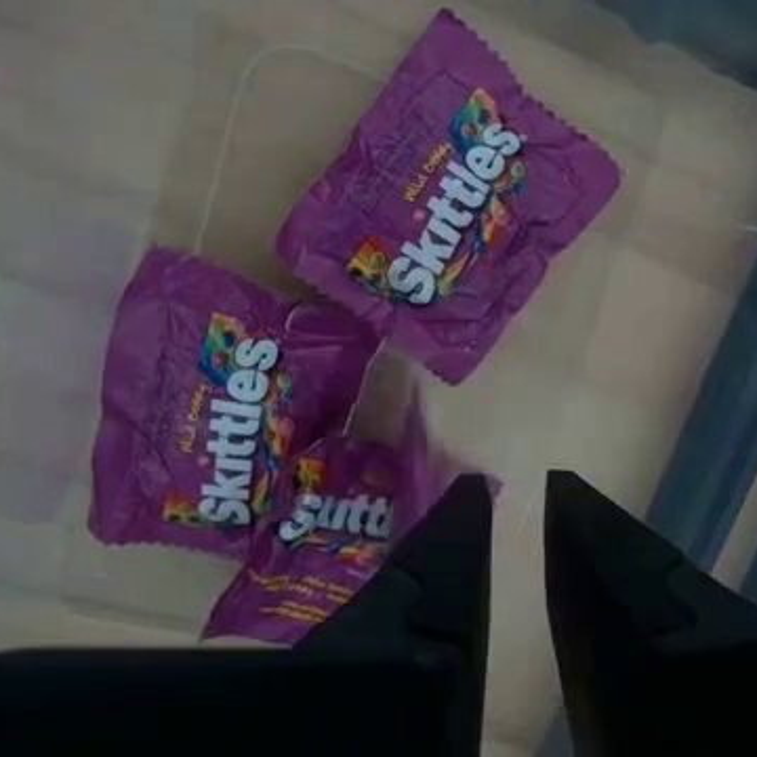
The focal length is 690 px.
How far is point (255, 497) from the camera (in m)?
0.198
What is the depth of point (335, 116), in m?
0.190
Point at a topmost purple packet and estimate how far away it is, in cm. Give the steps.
Pixel: (465, 186)
Edges: (363, 317), (530, 98)
Apparent size = √((530 - 363)² + (317 - 98)²) = 275 px
True size ≈ 7.9 cm
Depth = focal length · true size / apparent size = 690 · 7.9 / 275 = 19.8 cm
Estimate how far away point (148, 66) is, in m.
0.177
